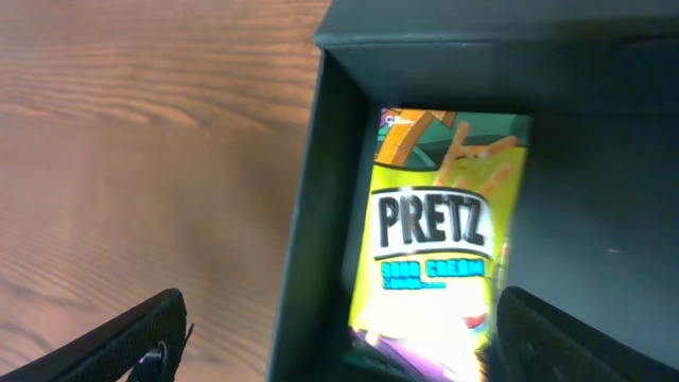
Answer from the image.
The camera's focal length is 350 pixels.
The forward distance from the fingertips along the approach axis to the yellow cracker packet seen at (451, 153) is 0.104 m.
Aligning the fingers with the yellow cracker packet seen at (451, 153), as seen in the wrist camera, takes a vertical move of 0.012 m up.
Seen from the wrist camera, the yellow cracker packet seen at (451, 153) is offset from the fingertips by 0.061 m to the right.
